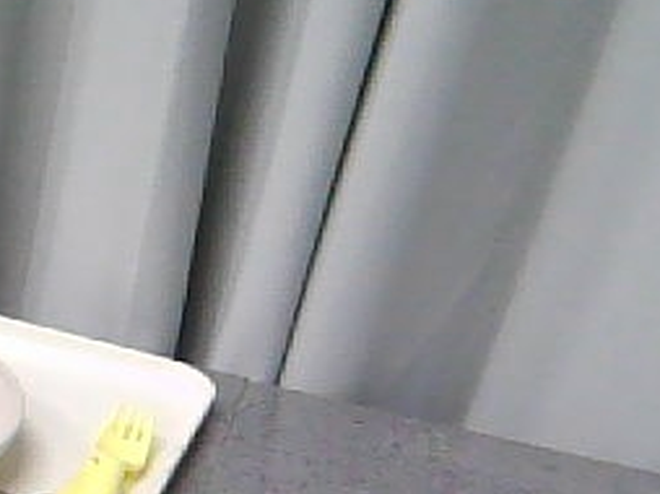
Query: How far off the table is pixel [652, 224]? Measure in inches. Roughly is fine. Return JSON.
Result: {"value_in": 5}
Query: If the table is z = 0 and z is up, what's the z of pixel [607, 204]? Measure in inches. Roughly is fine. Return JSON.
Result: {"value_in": 5}
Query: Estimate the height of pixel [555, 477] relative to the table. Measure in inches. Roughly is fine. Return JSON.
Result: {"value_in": 0}
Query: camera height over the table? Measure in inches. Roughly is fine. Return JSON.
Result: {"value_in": 10}
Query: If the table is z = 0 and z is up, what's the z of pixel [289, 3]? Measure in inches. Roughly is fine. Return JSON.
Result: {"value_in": 8}
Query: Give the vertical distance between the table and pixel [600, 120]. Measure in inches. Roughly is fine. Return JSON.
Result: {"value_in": 7}
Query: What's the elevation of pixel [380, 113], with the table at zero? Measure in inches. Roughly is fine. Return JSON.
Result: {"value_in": 6}
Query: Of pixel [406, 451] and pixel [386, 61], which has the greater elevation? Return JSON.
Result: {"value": "pixel [386, 61]"}
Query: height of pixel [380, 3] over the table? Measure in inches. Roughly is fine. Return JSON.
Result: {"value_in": 8}
